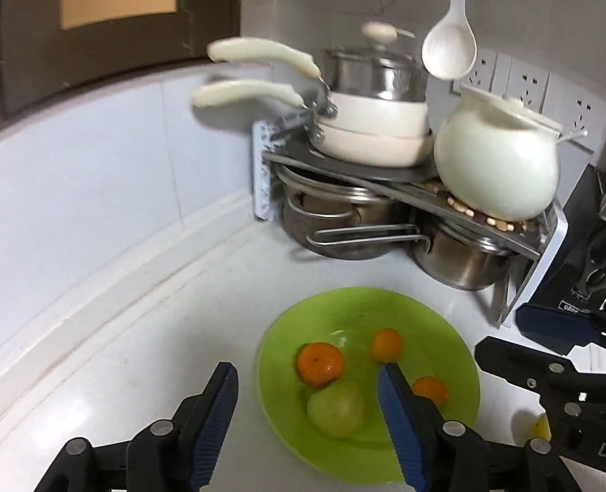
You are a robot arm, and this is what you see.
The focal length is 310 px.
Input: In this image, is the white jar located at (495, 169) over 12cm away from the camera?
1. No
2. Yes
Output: 2.
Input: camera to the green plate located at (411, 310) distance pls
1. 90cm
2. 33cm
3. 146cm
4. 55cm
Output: 2.
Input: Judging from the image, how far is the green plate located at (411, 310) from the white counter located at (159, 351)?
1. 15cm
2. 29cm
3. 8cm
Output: 2.
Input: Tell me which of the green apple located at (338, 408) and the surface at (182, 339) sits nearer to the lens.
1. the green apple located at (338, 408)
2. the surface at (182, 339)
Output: 1.
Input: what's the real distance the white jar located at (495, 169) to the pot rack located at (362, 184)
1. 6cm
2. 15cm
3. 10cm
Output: 2.
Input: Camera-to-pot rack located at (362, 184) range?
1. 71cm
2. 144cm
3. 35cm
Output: 3.
